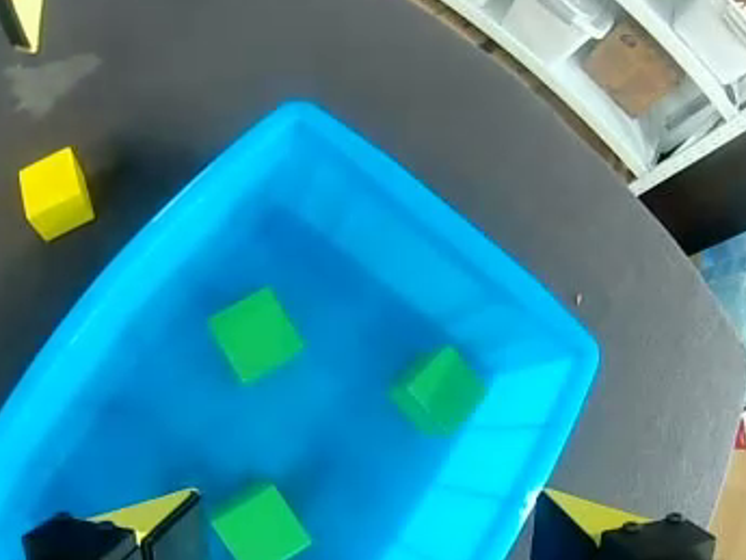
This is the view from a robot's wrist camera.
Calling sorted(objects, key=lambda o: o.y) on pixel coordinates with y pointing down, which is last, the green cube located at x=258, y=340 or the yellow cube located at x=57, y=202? The green cube
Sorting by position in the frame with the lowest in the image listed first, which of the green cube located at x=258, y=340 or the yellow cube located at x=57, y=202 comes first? The green cube
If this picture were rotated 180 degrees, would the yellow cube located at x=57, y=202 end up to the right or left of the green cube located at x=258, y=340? Right
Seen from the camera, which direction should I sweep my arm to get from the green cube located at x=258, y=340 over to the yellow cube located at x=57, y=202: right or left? Left
